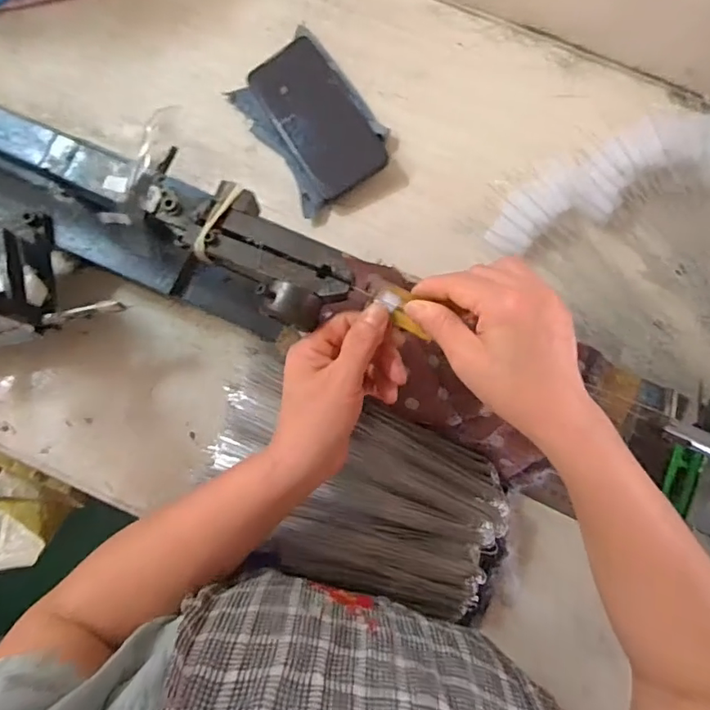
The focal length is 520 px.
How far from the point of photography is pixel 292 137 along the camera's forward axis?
0.520 meters

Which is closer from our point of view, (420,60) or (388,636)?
(388,636)

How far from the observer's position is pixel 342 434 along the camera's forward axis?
1.093 feet

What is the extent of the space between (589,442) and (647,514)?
5.1 cm

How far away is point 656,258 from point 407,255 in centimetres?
24.3

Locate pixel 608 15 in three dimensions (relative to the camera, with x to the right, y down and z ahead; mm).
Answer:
(252, -337, 516)

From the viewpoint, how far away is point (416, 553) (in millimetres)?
447

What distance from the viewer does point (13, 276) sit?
397mm

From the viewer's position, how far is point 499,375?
28.8cm

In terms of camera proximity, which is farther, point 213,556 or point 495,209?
point 495,209

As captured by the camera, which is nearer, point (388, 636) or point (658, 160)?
point (388, 636)

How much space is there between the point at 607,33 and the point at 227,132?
399 mm

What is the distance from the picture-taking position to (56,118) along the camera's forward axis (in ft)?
1.759

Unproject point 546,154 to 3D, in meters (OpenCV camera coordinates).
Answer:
(0.187, -0.196, 0.507)

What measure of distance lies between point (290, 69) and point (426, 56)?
145mm

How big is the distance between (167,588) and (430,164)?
17.48 inches

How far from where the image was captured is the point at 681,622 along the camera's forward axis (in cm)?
29.2

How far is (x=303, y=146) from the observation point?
0.518 m

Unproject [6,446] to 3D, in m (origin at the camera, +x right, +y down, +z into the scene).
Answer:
(-0.331, 0.087, 0.493)

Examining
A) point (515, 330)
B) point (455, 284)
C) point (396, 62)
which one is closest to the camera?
point (515, 330)

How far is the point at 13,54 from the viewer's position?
1.785 feet

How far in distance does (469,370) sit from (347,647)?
0.170 metres

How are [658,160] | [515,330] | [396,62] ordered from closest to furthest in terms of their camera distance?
[515,330] → [658,160] → [396,62]
